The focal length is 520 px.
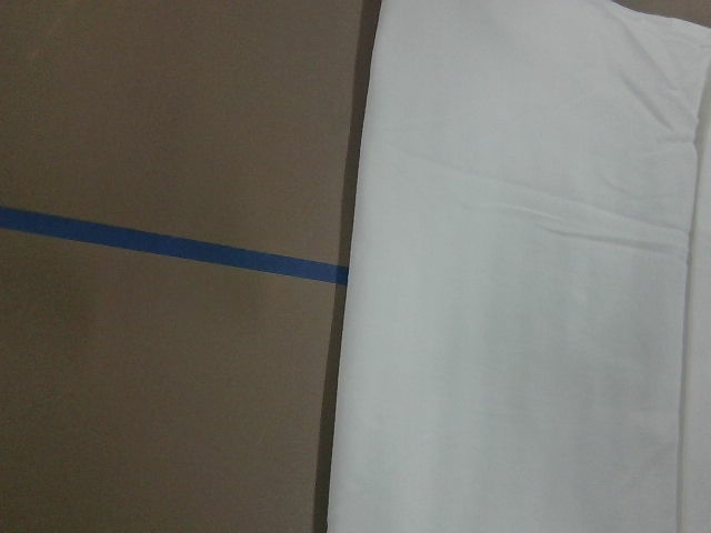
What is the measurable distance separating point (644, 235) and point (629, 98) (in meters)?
0.097

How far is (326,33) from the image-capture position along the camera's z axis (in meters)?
0.295

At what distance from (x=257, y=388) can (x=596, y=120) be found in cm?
27.7

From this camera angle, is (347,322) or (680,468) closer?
(347,322)

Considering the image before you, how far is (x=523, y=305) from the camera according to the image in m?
0.311

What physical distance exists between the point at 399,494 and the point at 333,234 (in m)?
0.143

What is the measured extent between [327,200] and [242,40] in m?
0.097

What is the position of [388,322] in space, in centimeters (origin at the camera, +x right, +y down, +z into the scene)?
(1.8, 2.9, 28.3)

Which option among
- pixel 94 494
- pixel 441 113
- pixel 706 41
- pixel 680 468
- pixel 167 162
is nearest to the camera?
pixel 94 494

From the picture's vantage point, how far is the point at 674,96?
0.370 m

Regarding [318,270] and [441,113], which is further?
[441,113]

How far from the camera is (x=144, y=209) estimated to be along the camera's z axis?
0.255m

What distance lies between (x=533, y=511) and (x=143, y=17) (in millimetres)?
345

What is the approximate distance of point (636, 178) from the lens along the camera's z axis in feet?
1.147

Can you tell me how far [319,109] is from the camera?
28.8 centimetres

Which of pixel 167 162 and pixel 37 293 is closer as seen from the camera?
pixel 37 293

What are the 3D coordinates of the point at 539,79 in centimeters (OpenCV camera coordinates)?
(11.9, -12.3, 33.4)

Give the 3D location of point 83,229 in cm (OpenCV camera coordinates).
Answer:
(-12.9, -1.9, 24.6)

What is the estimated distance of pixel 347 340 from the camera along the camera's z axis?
10.83 inches

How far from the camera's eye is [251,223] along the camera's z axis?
0.270 m

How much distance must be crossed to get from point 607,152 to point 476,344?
0.163 metres

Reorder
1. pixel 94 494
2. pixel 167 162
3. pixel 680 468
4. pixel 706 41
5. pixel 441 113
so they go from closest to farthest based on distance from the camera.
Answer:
1. pixel 94 494
2. pixel 167 162
3. pixel 441 113
4. pixel 680 468
5. pixel 706 41

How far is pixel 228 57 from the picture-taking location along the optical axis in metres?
0.276
